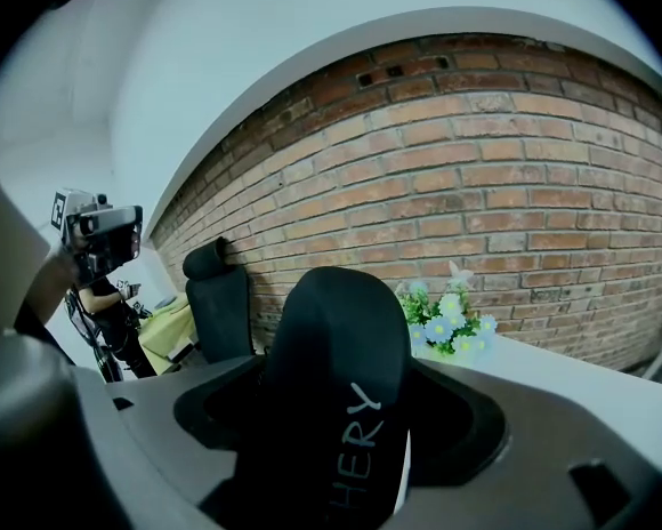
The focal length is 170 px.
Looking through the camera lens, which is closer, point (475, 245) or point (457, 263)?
point (475, 245)

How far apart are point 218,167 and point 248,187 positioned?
0.202 meters

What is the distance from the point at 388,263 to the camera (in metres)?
0.506

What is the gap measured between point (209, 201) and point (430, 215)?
0.920 m

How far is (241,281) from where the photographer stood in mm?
691

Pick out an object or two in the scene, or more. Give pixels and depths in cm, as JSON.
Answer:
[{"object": "black office chair", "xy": [219, 303], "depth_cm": 74.1}]

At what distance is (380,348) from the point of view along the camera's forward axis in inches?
3.05

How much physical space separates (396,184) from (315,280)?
41.6 cm

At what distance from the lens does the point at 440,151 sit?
0.329 metres

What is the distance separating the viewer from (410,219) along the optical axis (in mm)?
432

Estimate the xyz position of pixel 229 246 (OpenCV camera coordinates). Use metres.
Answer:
(-0.501, -0.098, 0.789)

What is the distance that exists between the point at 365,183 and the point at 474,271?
0.388 meters

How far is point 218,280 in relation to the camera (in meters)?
0.749

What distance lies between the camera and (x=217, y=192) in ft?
2.199

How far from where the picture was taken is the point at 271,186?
1.821ft

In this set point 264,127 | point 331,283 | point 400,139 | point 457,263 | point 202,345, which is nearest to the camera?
point 331,283

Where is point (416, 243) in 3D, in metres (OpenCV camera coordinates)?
(0.234, -0.060, 0.448)

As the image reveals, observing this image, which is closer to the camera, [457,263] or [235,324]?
[457,263]
